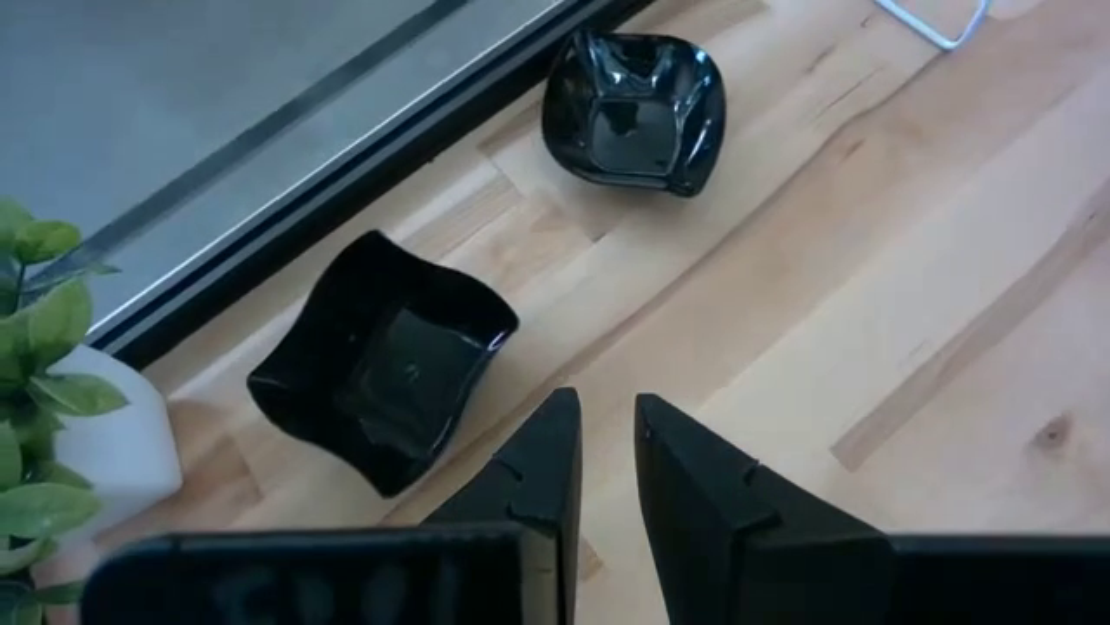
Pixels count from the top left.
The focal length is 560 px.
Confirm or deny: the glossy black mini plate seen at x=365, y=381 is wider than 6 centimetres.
Yes.
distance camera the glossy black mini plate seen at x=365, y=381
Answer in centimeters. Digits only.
25.2
